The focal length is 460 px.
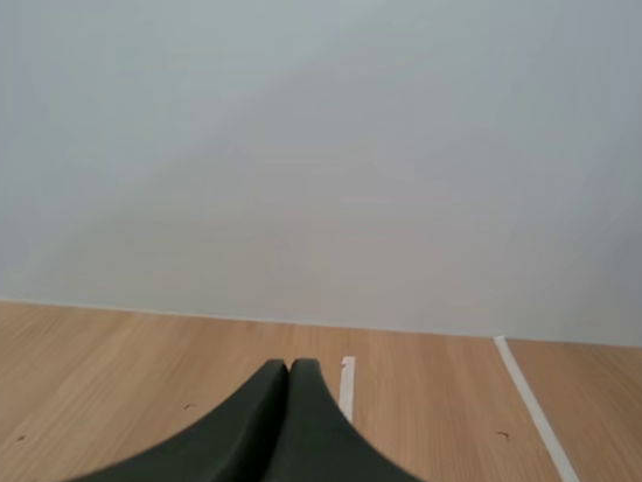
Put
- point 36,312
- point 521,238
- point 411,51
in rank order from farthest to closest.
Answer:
1. point 36,312
2. point 521,238
3. point 411,51

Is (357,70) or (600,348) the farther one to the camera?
(600,348)

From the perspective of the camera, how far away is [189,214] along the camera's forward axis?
0.476 meters

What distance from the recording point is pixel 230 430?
7.4cm

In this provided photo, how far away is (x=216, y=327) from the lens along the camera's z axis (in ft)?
1.601

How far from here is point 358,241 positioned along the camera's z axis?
46.7cm

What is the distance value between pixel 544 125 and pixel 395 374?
267mm

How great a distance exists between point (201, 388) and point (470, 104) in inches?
13.60

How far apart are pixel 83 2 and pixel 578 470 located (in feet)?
1.813

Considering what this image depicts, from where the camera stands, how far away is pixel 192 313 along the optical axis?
0.520m

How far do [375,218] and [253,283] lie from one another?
0.494 ft

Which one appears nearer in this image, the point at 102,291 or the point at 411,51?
the point at 411,51

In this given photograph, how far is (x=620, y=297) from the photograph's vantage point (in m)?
0.457

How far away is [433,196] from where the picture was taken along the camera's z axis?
17.35 inches

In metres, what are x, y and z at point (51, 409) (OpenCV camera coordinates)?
(-0.212, 0.133, 0.363)

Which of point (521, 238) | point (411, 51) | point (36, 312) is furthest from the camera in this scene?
point (36, 312)

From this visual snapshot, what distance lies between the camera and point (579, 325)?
474 millimetres

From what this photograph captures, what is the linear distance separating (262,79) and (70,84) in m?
0.182

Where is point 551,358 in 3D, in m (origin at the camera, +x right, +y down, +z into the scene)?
(0.237, 0.121, 0.450)

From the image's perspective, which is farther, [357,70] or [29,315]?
[29,315]

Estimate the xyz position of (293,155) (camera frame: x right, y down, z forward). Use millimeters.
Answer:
(-26, -82, 441)

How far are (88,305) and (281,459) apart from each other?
0.535m

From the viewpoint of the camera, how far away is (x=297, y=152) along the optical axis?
0.440m
